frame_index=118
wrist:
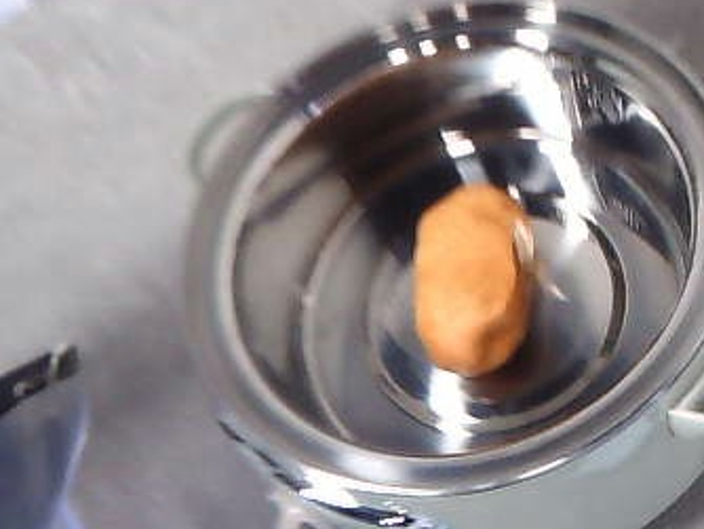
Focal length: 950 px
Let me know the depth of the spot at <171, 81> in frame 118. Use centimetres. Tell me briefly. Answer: It's roughly 67.7 centimetres from the lens.
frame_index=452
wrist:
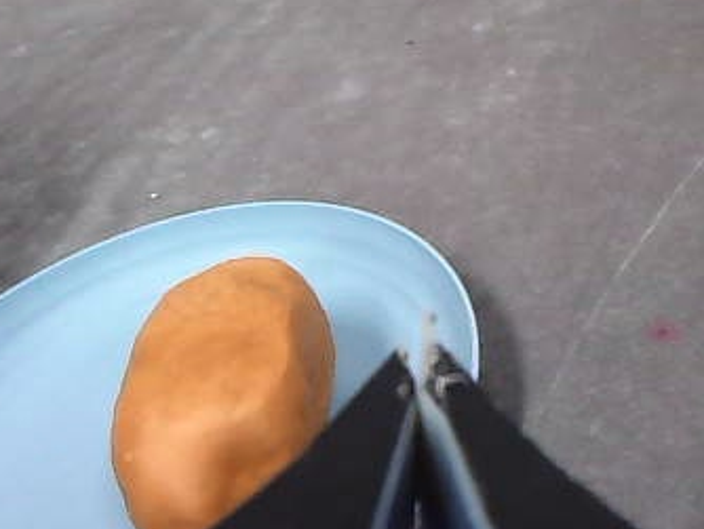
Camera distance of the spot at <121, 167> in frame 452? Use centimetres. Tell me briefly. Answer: It's about 48.2 centimetres away.
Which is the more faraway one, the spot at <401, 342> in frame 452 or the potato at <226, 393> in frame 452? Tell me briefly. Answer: The spot at <401, 342> in frame 452 is the more distant one.
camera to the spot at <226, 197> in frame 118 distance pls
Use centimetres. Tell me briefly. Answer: About 44.1 centimetres.
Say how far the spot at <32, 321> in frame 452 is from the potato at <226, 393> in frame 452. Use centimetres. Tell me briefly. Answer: Looks like 14.6 centimetres.
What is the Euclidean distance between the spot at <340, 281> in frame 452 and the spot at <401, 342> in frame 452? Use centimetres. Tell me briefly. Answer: I'd say 4.2 centimetres.
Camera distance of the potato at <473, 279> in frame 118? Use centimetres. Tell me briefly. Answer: About 41.0 centimetres from the camera.
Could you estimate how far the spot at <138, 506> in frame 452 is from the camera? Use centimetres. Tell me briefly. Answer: Looks like 24.8 centimetres.
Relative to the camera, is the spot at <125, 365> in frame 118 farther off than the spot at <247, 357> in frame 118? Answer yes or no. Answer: Yes.
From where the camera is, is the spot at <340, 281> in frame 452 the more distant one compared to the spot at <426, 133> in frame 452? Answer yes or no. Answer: No.
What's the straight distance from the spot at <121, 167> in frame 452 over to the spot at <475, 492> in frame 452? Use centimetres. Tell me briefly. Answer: Somewhere around 41.8 centimetres.
